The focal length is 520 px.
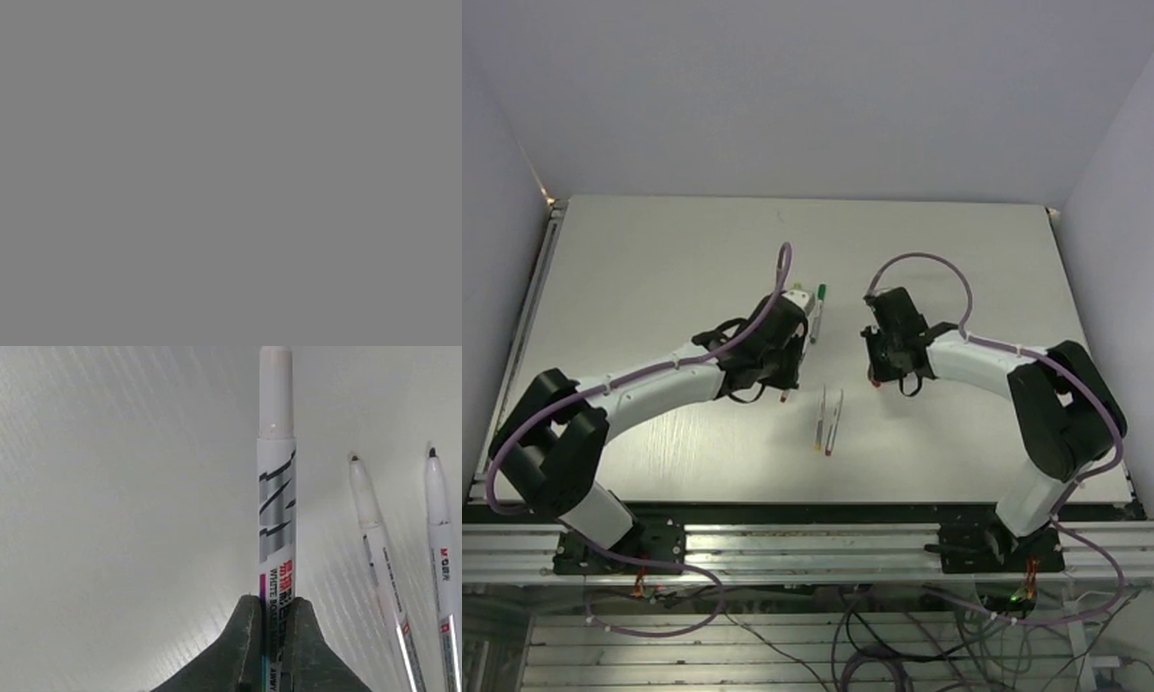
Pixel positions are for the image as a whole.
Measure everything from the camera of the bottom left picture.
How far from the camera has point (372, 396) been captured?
0.705ft

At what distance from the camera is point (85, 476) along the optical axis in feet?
0.70

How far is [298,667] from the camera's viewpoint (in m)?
0.09

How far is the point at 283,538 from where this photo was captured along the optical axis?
0.13 meters

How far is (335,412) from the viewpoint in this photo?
215 mm

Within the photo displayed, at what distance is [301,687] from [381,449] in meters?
0.16

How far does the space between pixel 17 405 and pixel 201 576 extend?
0.311 ft

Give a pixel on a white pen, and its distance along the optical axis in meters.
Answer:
(275, 465), 0.126 meters

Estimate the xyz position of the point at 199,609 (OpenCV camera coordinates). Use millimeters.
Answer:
(-13, 38, 222)

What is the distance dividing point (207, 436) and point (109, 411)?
0.04 m

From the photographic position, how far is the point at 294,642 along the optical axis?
104 mm

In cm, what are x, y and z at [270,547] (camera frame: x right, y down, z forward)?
(1.0, 0.7, 13.1)

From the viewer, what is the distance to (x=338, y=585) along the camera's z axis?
0.734ft

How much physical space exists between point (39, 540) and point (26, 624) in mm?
35

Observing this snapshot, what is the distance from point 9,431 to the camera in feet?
0.69
